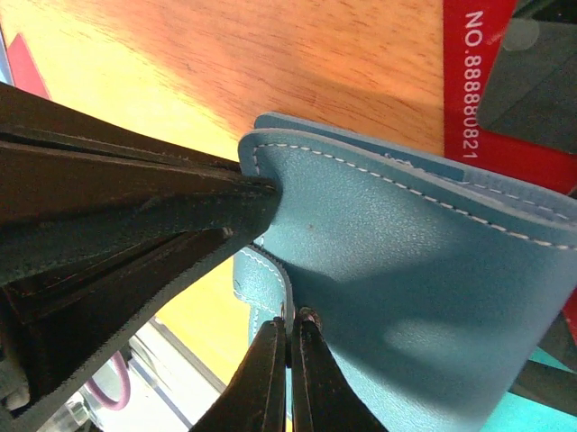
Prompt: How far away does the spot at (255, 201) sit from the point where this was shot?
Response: I'd estimate 0.08 meters.

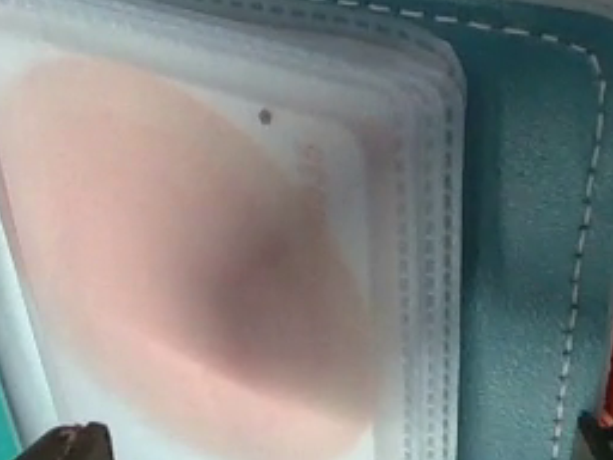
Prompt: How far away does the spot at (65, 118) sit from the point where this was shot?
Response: I'd estimate 0.10 meters.

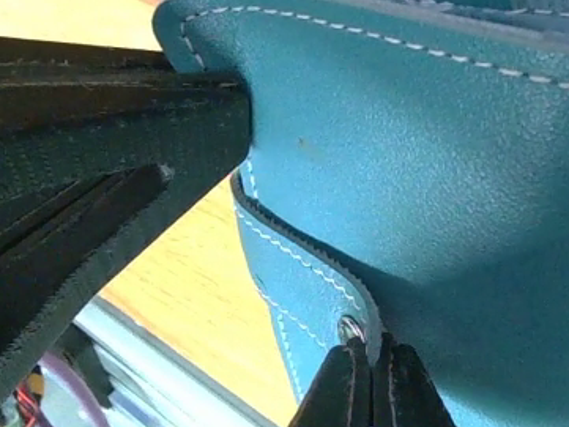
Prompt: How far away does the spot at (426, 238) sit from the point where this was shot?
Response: I'd estimate 0.08 meters.

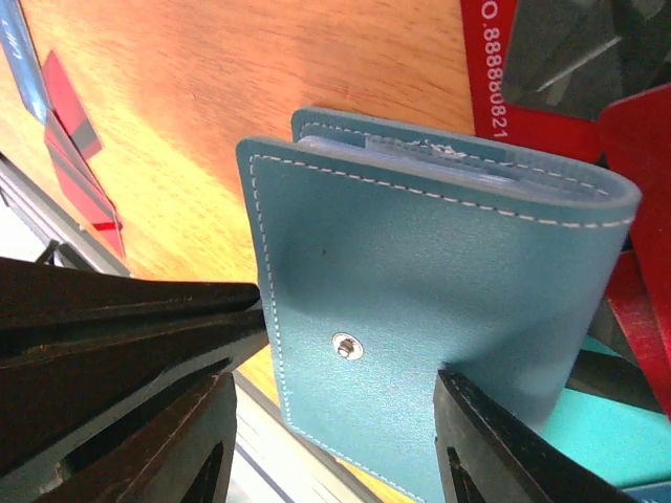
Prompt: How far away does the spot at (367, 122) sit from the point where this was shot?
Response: I'd estimate 0.09 meters.

